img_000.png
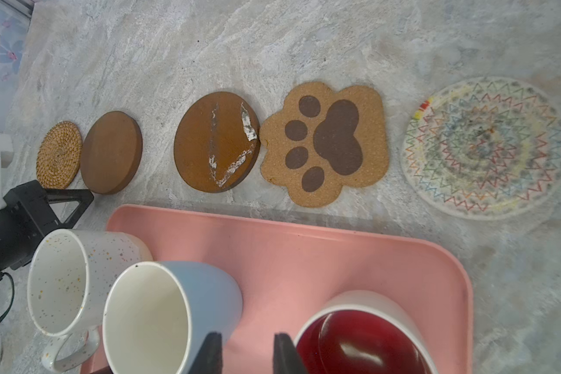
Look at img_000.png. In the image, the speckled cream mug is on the left.
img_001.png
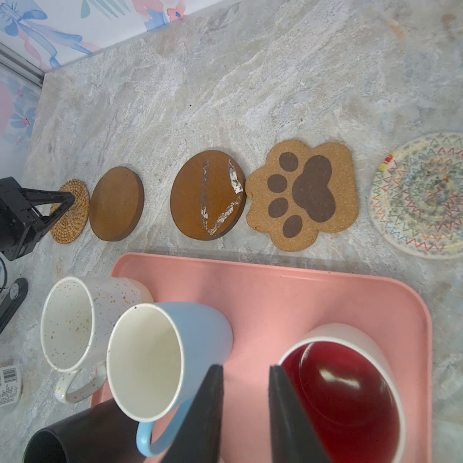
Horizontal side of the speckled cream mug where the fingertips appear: right
